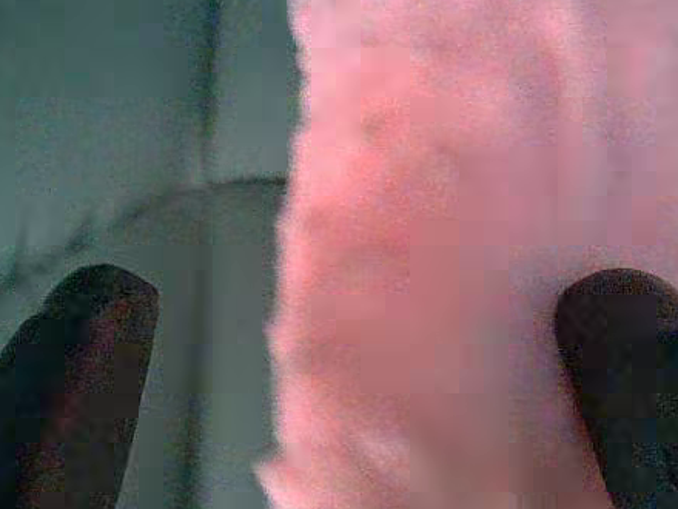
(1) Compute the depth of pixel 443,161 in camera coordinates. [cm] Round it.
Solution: 11 cm
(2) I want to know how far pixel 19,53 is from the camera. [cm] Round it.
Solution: 30 cm
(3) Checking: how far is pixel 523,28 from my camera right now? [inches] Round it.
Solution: 4 in
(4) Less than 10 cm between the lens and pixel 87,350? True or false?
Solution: True
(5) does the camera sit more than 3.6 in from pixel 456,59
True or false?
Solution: True
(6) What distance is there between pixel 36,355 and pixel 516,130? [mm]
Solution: 83 mm
